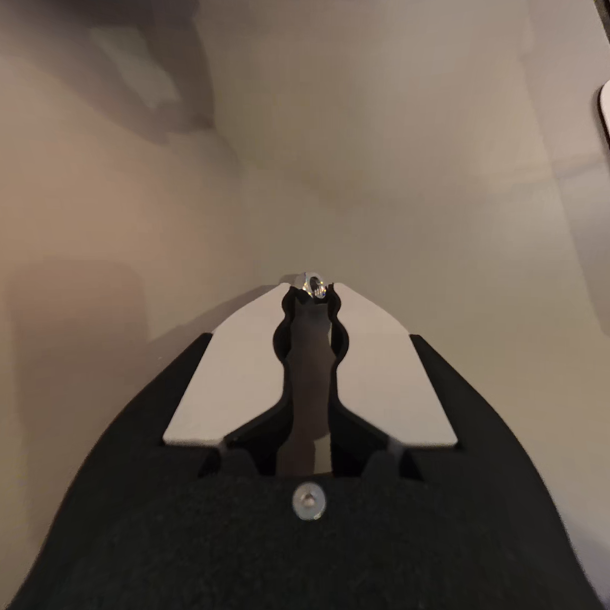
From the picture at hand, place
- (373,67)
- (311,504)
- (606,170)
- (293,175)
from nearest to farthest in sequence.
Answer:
(311,504) → (293,175) → (373,67) → (606,170)

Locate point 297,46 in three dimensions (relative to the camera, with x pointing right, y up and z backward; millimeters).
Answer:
(-4, 155, -169)

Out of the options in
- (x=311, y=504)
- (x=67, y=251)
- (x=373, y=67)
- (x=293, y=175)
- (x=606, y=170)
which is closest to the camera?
(x=311, y=504)

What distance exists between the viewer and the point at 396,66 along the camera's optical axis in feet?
0.599

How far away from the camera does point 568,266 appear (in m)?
0.190

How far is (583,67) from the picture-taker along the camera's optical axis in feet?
0.727

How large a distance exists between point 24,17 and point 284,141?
13.2 cm

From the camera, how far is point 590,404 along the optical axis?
6.97 inches

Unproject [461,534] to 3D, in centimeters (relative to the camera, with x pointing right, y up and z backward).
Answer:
(2.6, -3.7, -4.4)

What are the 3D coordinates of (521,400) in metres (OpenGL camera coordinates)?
(0.133, -0.059, -0.167)

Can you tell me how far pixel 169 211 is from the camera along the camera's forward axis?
141mm

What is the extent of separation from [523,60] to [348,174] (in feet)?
0.596

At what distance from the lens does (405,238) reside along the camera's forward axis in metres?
0.167

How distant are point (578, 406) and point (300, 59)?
0.278 meters

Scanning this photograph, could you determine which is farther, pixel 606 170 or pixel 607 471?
pixel 606 170

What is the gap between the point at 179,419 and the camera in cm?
6.8

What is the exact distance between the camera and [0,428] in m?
0.115

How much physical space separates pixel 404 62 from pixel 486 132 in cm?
7.3

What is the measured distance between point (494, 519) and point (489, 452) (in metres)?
0.013

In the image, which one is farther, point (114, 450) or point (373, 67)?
point (373, 67)

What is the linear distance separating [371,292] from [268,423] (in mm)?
107

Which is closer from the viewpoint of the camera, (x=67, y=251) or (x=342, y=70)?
(x=67, y=251)

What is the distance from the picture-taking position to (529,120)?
201 millimetres
